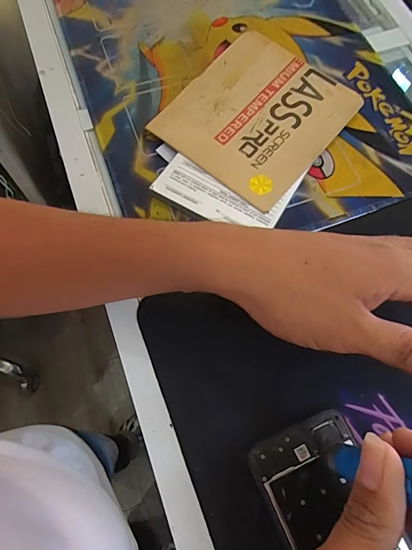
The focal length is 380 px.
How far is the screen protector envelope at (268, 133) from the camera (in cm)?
35.6
